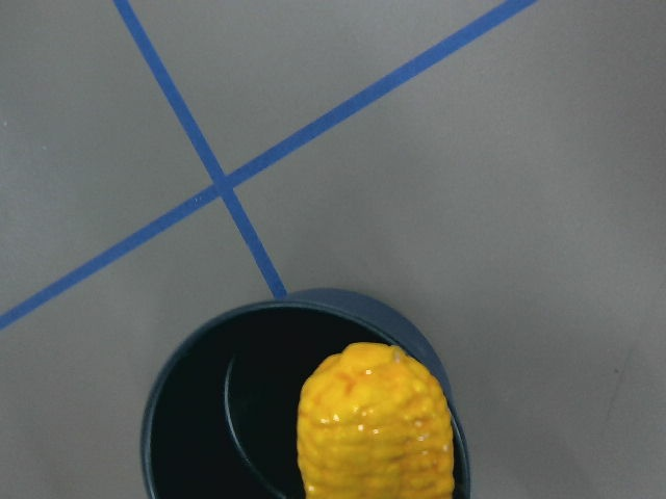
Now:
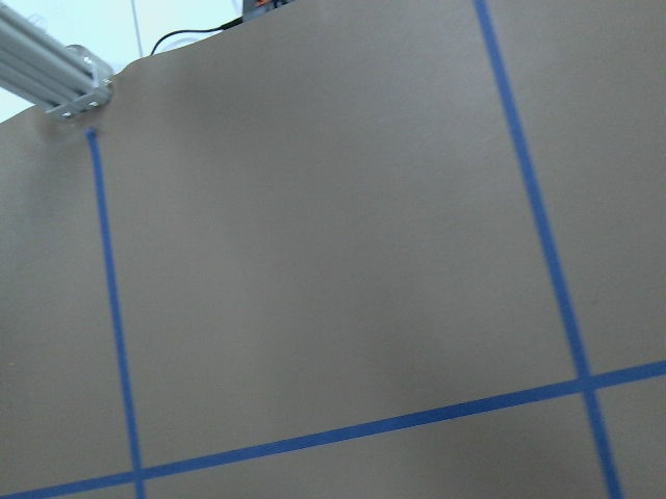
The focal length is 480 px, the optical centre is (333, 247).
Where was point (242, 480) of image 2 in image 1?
[422, 101]
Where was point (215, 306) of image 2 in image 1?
out of view
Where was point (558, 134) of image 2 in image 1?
out of view
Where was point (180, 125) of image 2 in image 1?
out of view
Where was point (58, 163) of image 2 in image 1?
out of view
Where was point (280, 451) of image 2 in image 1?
[463, 42]
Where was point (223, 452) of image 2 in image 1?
[383, 78]
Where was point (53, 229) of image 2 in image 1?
out of view
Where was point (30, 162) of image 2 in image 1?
out of view
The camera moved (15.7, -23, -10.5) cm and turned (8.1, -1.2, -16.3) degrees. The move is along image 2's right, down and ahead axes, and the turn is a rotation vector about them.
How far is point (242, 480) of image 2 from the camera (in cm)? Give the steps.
Same point in image 1: (422, 101)
Lens distortion: small
With the camera's turn undone = (422, 101) rotated by (-8.1, 1.2, 16.3) degrees = (457, 202)
Shift in y = 202 - 480 = -278 px
Pixels from centre = 202 - 247 = -45 px
Depth = (focal length * move down - pixels from centre * move ahead) / shift = (480 * (-23) - (-45) * (-10.5)) / (-278) = (-11040 - 472.5) / (-278) = -11512.5 / (-278) = 41.4 cm
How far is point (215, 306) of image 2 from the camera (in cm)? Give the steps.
Same point in image 1: out of view, so can't triangulate
Depth ≈ 44.0 cm
